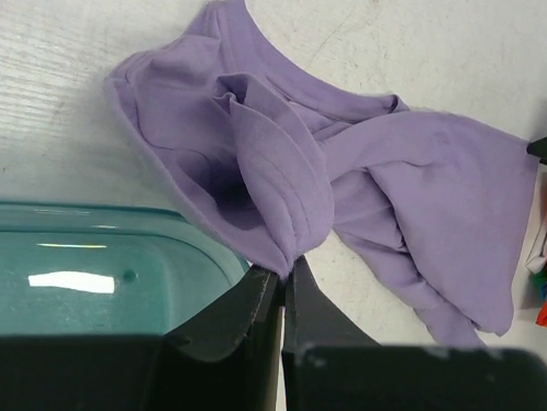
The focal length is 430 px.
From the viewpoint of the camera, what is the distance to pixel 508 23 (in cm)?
49.7

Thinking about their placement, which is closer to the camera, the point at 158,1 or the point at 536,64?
the point at 158,1

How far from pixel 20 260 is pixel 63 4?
160 mm

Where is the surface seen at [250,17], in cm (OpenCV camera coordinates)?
(-1.7, -14.1, 32.6)

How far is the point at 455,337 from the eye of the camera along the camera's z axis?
495 mm

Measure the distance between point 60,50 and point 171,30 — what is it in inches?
2.87

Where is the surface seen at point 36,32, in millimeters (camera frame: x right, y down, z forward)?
(-141, -103, 265)

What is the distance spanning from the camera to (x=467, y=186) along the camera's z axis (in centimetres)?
48.5

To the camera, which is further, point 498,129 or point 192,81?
point 498,129

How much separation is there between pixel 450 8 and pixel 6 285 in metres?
0.469

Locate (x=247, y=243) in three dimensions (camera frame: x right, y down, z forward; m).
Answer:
(-0.008, 0.012, 0.141)

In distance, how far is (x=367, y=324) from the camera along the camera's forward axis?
443 millimetres

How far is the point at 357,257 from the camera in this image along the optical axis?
0.422 m

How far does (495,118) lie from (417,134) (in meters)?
0.155

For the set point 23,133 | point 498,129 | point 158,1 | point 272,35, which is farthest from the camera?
point 498,129

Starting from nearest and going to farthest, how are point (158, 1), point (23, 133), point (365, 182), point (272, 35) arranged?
point (23, 133), point (158, 1), point (272, 35), point (365, 182)

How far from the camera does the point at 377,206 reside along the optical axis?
0.403 m

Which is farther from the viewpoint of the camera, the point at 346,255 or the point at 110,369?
the point at 346,255

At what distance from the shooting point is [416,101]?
17.17 inches

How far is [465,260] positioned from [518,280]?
0.595 ft

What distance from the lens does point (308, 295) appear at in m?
0.100

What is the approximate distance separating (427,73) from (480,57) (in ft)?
0.303

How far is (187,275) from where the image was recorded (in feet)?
1.079
